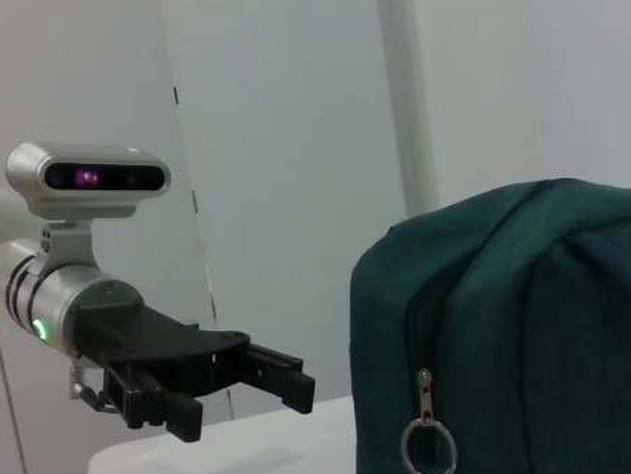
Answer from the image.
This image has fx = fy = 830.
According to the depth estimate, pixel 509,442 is 36 cm from the camera.
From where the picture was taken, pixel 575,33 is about 88 cm away.
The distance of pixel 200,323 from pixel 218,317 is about 4 cm.
